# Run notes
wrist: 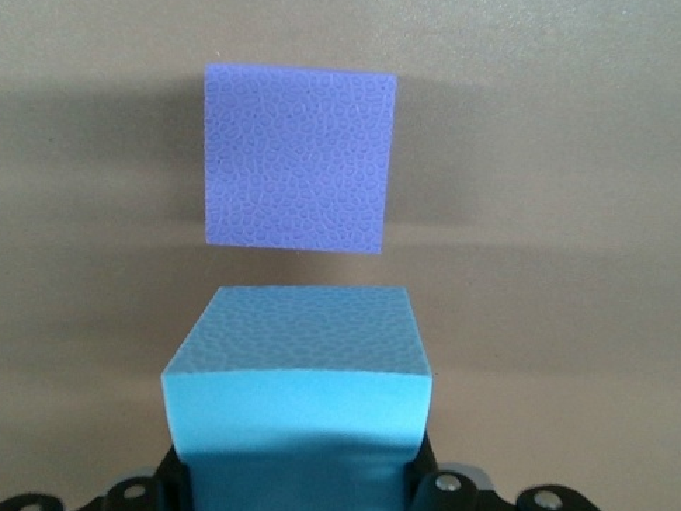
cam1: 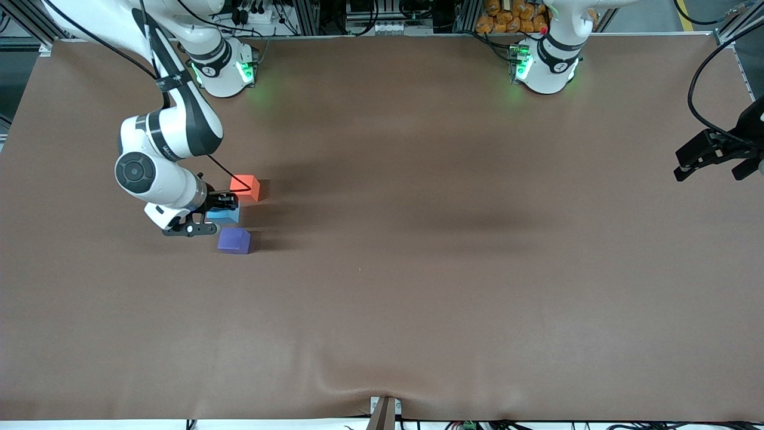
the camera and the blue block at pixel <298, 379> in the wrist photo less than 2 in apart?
no
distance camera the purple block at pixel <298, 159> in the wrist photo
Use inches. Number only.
6.7
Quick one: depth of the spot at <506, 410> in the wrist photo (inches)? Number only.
10.9
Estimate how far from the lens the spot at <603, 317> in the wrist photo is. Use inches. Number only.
10.1
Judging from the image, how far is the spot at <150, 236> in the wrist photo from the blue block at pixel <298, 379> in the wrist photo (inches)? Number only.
5.9
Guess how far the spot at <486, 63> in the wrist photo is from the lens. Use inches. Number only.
8.6
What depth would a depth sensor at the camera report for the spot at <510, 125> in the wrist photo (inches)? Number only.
8.9
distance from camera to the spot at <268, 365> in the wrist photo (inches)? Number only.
4.8
